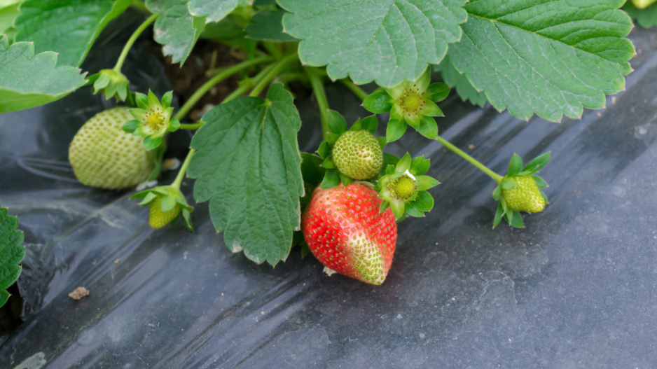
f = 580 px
**What depth would a depth sensor at the camera report for the strawberry calyx @ (410, 106)?
(1) 19.6 centimeters (2) 12.1 centimeters**
1

**What's the range from the camera to the green leaf @ (251, 173)?
(1) 10.5 centimeters (2) 5.3 centimeters (3) 21.0 centimeters**
3

**Need depth of the pale green strawberry @ (109, 152) from the camera.
(1) 11.0 centimeters (2) 23.7 centimeters (3) 5.1 centimeters**
2

**Give me the range from the camera to point (370, 4).
(1) 10.8 centimeters (2) 19.0 centimeters**
2

